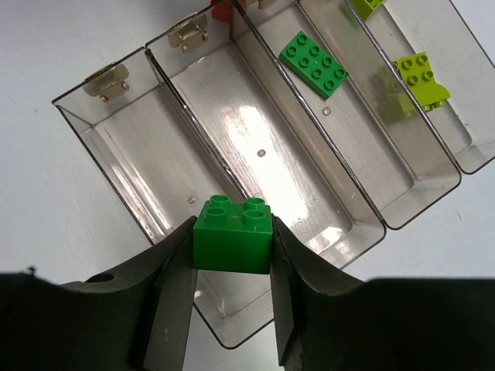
What's the depth to the small green lego at pixel 368,11? Round it.
=> 29 centimetres
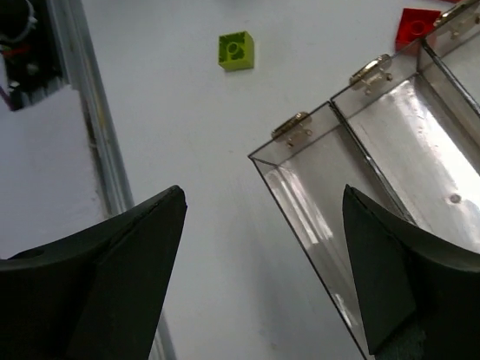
What's the depth to the small green studded plastic brick at pixel 236,47? Round it.
=> 36 centimetres
